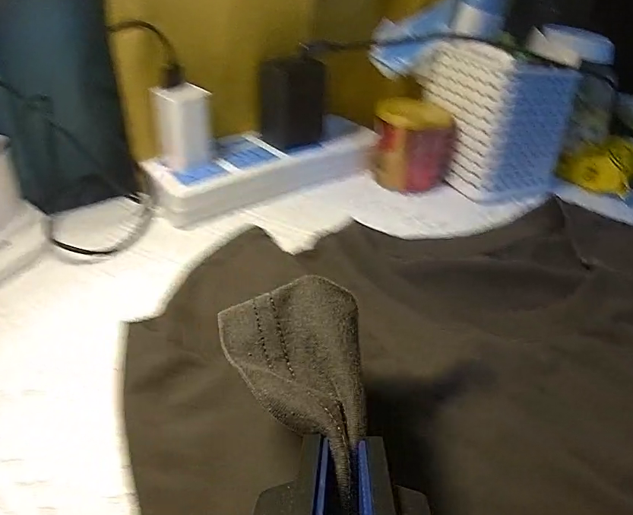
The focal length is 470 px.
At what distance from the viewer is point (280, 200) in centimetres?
34.0

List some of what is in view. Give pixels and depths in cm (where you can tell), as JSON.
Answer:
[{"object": "dark brown T-shirt", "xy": [501, 377], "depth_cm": 20.5}, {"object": "shirt", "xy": [295, 339]}]

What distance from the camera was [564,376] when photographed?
20.8 cm

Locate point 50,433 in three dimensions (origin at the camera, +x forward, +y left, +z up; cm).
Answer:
(17.2, 12.1, -7.4)

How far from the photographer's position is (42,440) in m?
0.169

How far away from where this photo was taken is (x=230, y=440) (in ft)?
0.547

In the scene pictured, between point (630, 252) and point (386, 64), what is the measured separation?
0.792 feet

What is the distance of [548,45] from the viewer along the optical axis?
0.332 metres

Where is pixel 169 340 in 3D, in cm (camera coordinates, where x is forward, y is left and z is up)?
(20.7, 6.9, -3.7)

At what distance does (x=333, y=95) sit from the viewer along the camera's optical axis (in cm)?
39.8

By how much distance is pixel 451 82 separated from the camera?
1.109 feet

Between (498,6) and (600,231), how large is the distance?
195 millimetres

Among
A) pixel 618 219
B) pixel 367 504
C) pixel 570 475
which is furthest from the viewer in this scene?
pixel 618 219

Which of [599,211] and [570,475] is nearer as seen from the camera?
[570,475]

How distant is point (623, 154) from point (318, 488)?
0.445 meters

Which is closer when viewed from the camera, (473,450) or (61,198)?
(473,450)

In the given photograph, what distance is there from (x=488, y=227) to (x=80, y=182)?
31.8 cm

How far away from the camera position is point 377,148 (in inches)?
14.14
